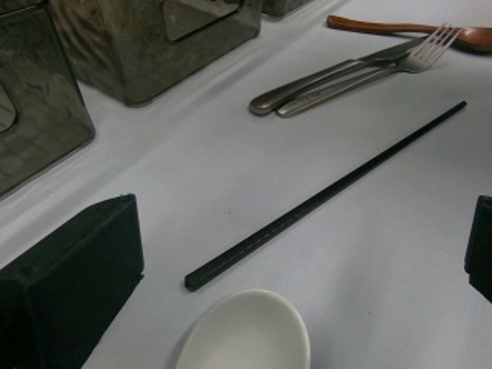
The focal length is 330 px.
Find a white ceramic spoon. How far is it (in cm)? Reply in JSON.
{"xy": [249, 334], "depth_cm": 12.7}
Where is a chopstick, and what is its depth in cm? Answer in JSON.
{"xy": [216, 266], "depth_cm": 14.7}
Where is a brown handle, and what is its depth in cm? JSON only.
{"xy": [335, 22], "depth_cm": 32.2}
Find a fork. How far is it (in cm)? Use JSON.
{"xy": [415, 63], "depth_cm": 28.6}
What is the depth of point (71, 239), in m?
0.07
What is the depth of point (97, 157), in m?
0.19
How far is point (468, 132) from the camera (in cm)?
23.2
